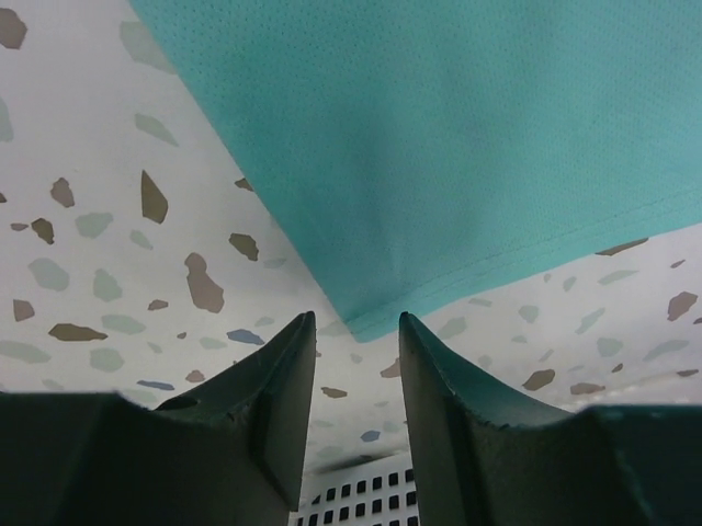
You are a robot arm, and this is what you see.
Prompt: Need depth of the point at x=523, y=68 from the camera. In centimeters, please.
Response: 10.8 centimeters

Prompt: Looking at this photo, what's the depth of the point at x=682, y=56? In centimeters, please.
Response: 10.9 centimeters

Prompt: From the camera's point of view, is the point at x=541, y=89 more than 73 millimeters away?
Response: yes

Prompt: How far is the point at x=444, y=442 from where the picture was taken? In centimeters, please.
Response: 7.0 centimeters

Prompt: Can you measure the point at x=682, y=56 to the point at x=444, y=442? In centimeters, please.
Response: 11.5 centimeters

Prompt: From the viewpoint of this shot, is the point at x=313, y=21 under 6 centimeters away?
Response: no

